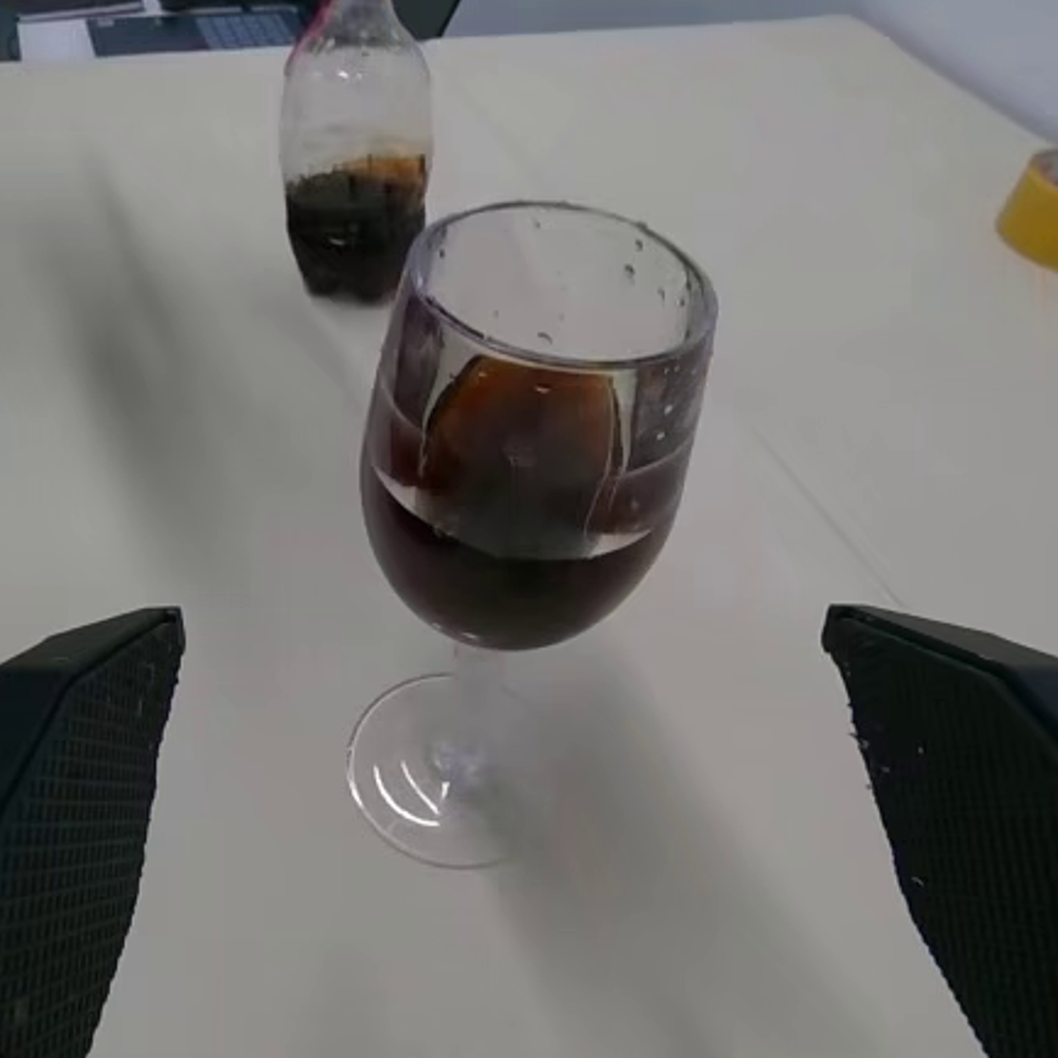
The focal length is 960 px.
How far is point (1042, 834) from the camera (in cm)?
6.9
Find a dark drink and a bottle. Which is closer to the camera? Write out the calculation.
Dark drink: at (514, 570), depth ≈ 18.7 cm
Bottle: at (355, 155), depth ≈ 40.7 cm
Compare the depths: 18.7 < 40.7
Closer to the camera: dark drink
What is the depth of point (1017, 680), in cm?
7.4
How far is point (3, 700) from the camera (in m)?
0.074
